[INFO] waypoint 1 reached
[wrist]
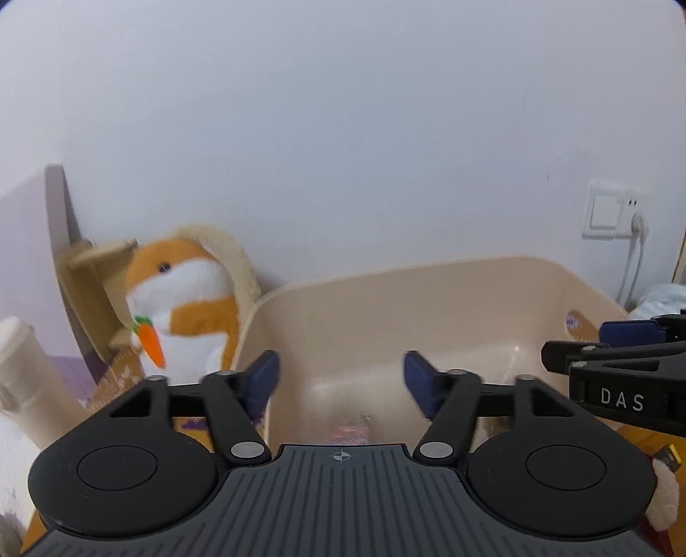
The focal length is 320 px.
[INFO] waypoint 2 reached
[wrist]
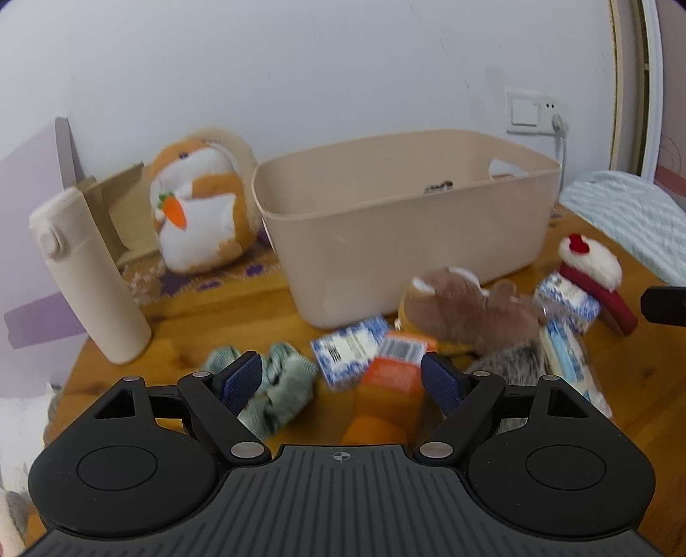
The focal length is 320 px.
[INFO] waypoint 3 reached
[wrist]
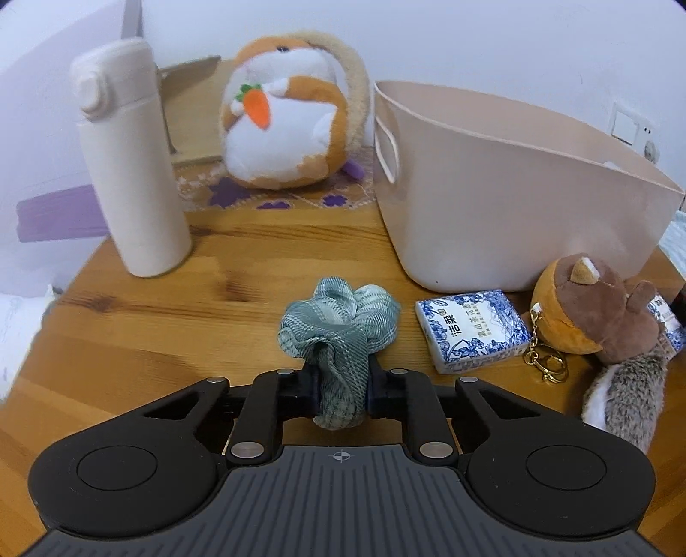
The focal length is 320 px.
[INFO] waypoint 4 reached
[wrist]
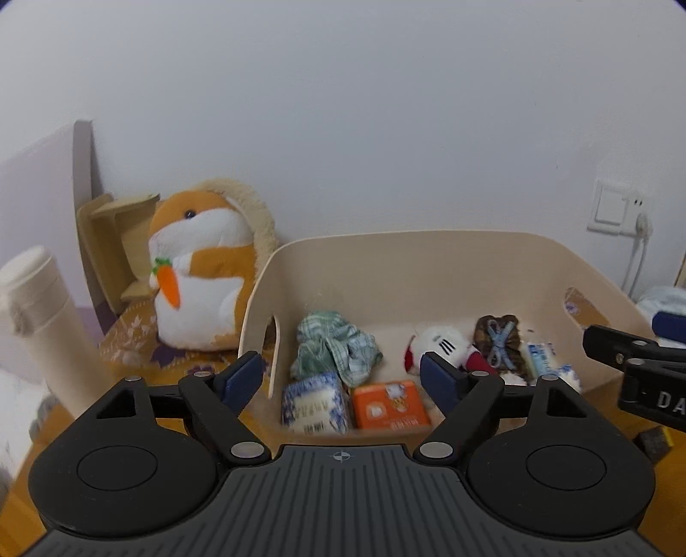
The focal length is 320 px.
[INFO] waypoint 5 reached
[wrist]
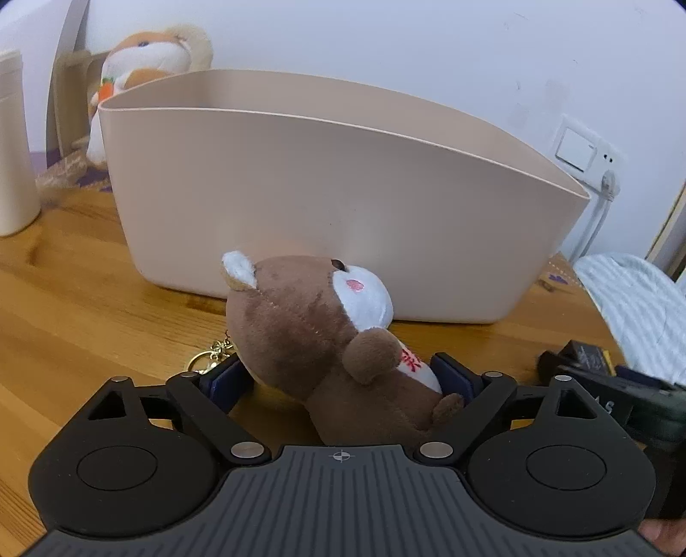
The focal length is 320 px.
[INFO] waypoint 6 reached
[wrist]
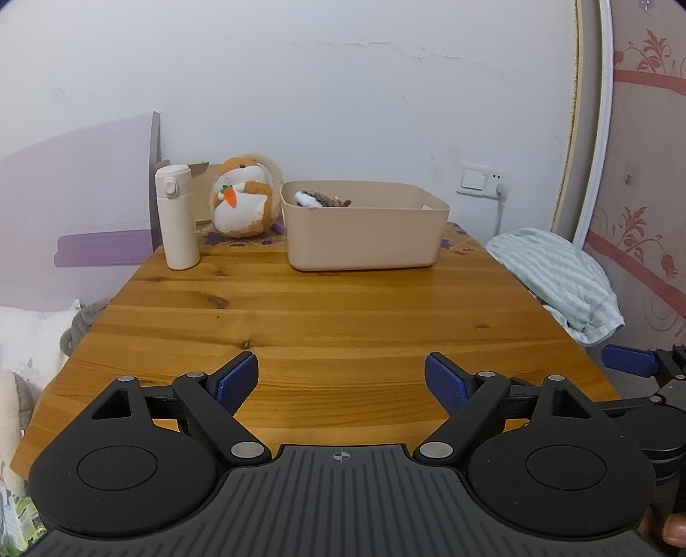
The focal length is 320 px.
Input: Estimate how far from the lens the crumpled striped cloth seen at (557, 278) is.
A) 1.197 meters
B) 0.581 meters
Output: B
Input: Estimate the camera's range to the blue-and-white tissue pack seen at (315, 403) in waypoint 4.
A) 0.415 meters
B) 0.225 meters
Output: B
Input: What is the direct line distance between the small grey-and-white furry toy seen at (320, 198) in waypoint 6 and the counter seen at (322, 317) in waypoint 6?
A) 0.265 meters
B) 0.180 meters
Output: B
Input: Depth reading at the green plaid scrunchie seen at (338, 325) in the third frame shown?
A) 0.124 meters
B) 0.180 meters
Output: A
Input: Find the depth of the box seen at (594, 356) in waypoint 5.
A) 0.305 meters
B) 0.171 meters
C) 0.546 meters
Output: B
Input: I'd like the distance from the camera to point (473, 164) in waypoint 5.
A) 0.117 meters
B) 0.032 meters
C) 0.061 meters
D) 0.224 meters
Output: A
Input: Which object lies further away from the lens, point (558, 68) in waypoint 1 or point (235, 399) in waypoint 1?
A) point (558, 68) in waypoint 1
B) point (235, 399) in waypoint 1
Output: A
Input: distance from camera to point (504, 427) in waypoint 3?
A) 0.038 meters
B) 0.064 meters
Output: B
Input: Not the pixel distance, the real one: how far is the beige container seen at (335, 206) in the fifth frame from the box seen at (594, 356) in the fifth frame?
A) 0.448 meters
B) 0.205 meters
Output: B
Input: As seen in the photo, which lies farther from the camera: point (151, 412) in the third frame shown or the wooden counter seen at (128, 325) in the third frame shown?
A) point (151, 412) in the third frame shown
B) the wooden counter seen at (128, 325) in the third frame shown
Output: B
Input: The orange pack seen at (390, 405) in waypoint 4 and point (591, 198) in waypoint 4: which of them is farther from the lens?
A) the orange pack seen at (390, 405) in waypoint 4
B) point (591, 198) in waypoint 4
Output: B
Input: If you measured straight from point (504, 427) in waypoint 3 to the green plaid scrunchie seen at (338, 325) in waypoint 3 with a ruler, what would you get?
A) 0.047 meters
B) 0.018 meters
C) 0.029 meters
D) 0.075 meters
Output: D
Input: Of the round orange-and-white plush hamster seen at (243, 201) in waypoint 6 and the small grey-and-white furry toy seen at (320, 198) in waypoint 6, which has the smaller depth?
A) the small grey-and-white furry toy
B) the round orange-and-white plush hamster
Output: A
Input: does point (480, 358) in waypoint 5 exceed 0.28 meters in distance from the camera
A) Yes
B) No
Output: B
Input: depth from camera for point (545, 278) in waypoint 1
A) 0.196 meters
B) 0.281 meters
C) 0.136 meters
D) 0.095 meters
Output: B
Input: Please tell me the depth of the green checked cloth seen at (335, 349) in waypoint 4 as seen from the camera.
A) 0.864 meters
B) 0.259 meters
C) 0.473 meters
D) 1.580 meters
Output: B
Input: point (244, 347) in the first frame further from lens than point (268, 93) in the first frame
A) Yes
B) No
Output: B
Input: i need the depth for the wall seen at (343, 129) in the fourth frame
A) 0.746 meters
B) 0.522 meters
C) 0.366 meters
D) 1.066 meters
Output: C
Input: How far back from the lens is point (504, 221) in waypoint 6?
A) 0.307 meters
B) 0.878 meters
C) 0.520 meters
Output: B
